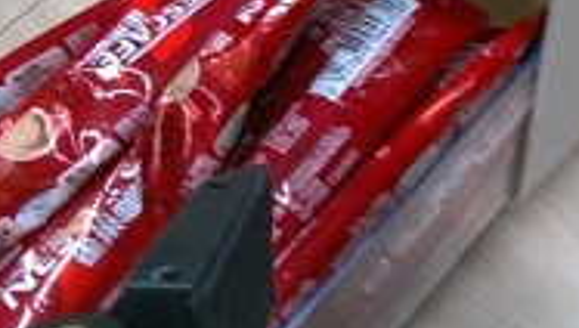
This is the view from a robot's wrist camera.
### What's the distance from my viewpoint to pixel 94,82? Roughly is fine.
0.17 m.

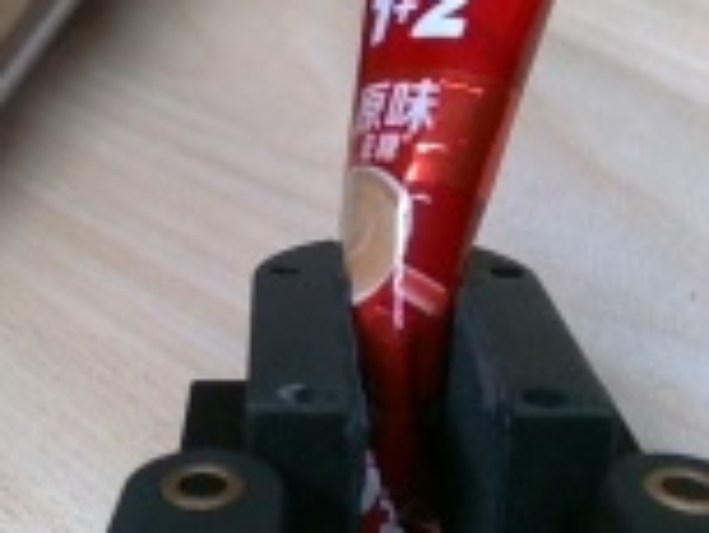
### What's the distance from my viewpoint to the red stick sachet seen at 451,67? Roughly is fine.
0.09 m.

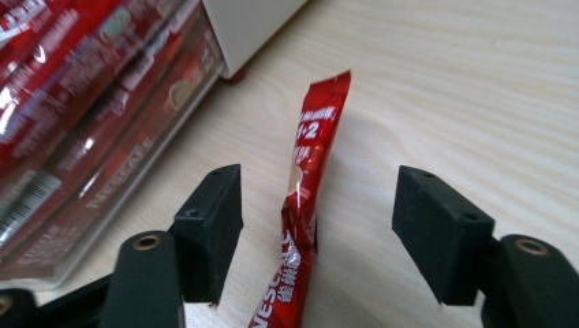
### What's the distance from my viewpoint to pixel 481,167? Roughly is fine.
0.14 m.

